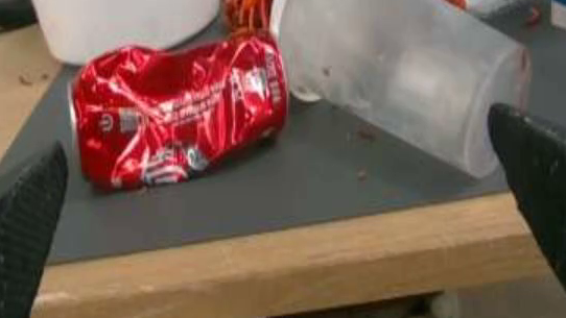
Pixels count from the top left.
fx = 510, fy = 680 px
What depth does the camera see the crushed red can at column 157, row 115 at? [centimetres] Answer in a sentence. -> Seen from the camera, the crushed red can at column 157, row 115 lies at a depth of 31.5 cm.
